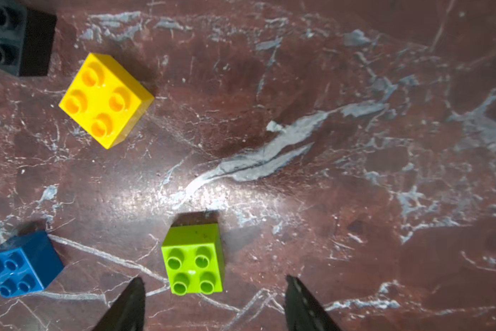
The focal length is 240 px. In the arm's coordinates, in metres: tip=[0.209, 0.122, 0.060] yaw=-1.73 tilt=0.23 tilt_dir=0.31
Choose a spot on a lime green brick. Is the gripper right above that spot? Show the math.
Lime green brick: pixel (192, 243)
Where the gripper would land: (225, 214)
Error right in the image ≈ -0.018 m
Error up in the image ≈ -0.009 m
Image right, in the arm's axes = (cos(yaw), sin(yaw)) = (cos(-1.73), sin(-1.73)) = (-0.159, -0.987)
Image up, in the arm's axes = (-sin(yaw), cos(yaw)) = (0.987, -0.159)
Move = error right × image right + error up × image up = -0.018 × (-0.159, -0.987) + (-0.009) × (0.987, -0.159) = (-0.006, 0.019) m
Target = tip + move = (0.209, 0.122) + (-0.006, 0.019) = (0.203, 0.141) m
Distance to move = √((-0.006)² + 0.019²) = 0.01992 m
Lined up (within 0.02 m)? 0.01992 < 0.02, so yes
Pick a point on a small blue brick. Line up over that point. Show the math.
Small blue brick: pixel (24, 264)
Where the gripper would land: (225, 214)
Error right in the image ≈ -0.128 m
Error up in the image ≈ -0.034 m
Image right, in the arm's axes = (cos(yaw), sin(yaw)) = (cos(-1.73), sin(-1.73)) = (-0.159, -0.987)
Image up, in the arm's axes = (-sin(yaw), cos(yaw)) = (0.987, -0.159)
Move = error right × image right + error up × image up = -0.128 × (-0.159, -0.987) + (-0.034) × (0.987, -0.159) = (-0.013, 0.132) m
Target = tip + move = (0.209, 0.122) + (-0.013, 0.132) = (0.196, 0.254) m
Distance to move = √((-0.013)² + 0.132²) = 0.133 m
Lined up before the move (within 0.02 m)? 0.133 ≥ 0.02, so no
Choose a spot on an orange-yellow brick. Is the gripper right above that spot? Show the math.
Orange-yellow brick: pixel (107, 101)
Where the gripper would land: (225, 214)
Error right in the image ≈ -0.059 m
Error up in the image ≈ 0.064 m
Image right, in the arm's axes = (cos(yaw), sin(yaw)) = (cos(-1.73), sin(-1.73)) = (-0.159, -0.987)
Image up, in the arm's axes = (-sin(yaw), cos(yaw)) = (0.987, -0.159)
Move = error right × image right + error up × image up = -0.059 × (-0.159, -0.987) + 0.064 × (0.987, -0.159) = (0.073, 0.048) m
Target = tip + move = (0.209, 0.122) + (0.073, 0.048) = (0.282, 0.170) m
Distance to move = √(0.073² + 0.048²) = 0.087 m
Lined up (within 0.02 m)? 0.087 ≥ 0.02, so no
